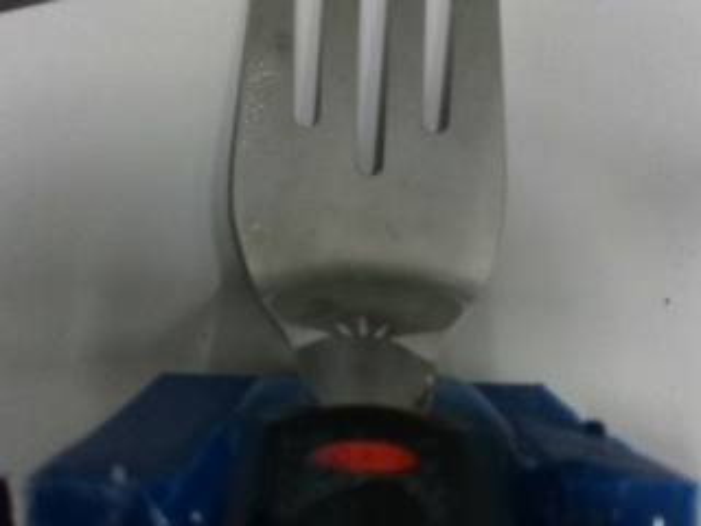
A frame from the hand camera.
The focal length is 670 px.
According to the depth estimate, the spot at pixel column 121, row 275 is 0.101 m from the camera.
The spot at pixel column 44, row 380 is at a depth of 0.096 m.
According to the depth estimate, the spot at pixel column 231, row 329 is 0.099 m from the camera.
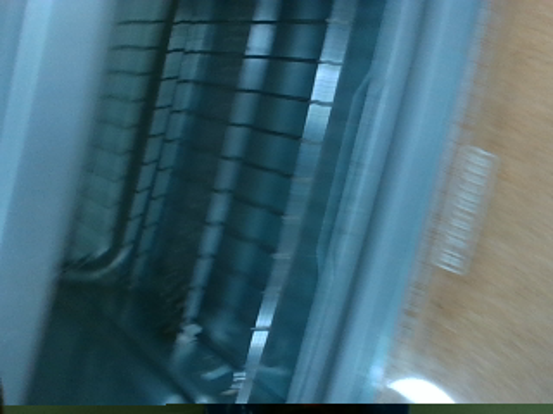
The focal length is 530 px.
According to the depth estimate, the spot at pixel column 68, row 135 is 0.182 m from the camera.
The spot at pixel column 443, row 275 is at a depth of 0.327 m.
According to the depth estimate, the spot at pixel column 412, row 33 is 0.265 m from the camera.
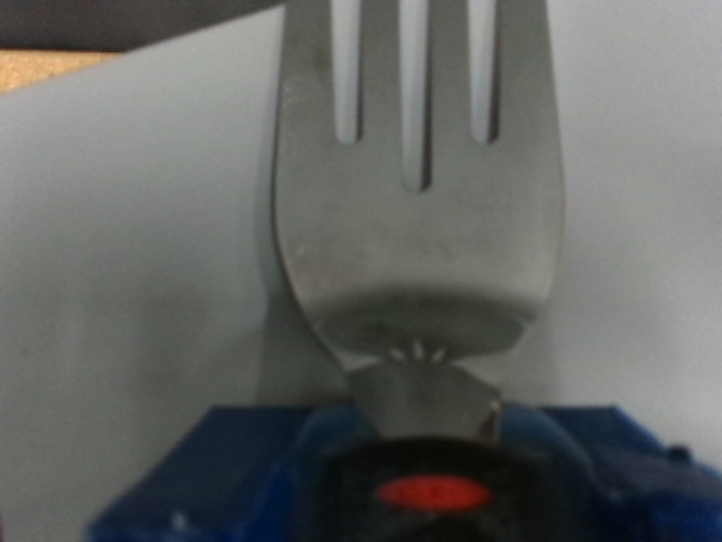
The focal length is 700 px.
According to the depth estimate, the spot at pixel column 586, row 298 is 0.100 m from the camera.
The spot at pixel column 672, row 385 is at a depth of 0.096 m.
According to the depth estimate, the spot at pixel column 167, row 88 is 0.112 m from the camera.
